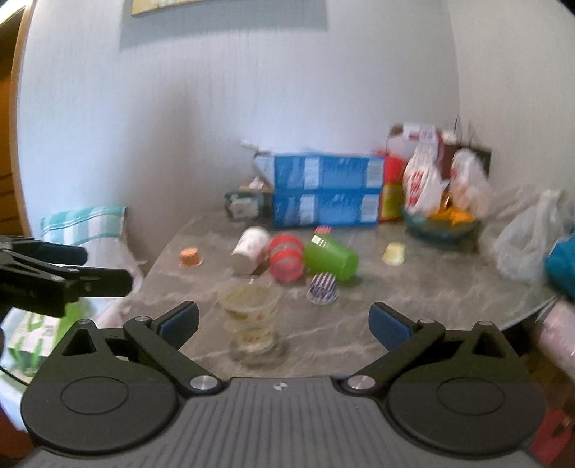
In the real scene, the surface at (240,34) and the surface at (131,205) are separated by 77.3 cm, point to point.
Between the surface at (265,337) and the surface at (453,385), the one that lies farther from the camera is the surface at (265,337).
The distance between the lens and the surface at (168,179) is 91.8 cm.
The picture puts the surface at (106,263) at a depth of 82.6 cm.
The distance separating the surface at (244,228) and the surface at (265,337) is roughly 48.4 cm.
